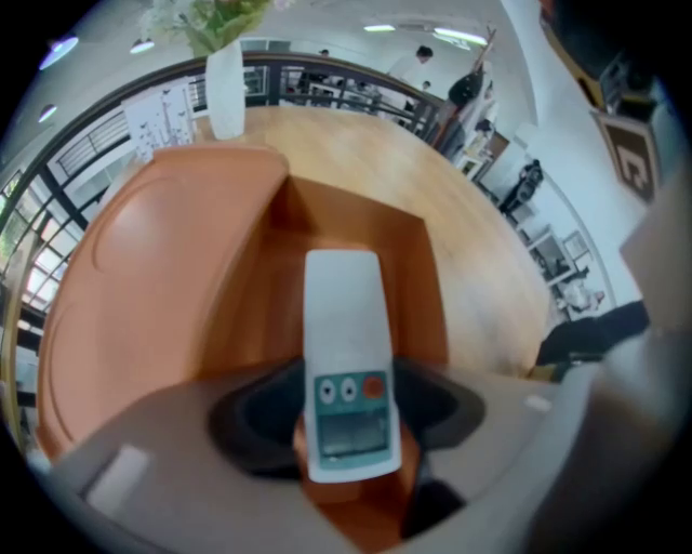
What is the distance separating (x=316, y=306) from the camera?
0.329ft

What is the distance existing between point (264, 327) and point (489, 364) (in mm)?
255

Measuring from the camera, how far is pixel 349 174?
240 millimetres

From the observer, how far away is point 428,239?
117mm

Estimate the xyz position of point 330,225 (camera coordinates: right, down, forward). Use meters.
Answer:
(-0.016, -0.050, 0.151)

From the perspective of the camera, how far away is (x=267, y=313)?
120mm

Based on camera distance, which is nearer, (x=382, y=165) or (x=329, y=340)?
(x=329, y=340)

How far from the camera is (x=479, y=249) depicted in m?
0.248

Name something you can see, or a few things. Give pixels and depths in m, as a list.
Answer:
- orange-brown container (416, 272): 0.127 m
- white remote control (344, 358): 0.092 m

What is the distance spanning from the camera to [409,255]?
142 millimetres

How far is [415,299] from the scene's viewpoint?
4.79 inches

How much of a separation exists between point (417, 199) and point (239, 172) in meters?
0.269

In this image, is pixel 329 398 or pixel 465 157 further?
pixel 465 157

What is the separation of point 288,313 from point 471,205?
18.51 inches

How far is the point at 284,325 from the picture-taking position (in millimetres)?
120

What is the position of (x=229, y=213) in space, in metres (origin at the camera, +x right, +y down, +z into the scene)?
(-0.063, -0.035, 0.074)

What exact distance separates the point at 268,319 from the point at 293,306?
22 mm

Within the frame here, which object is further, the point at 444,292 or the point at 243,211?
the point at 444,292
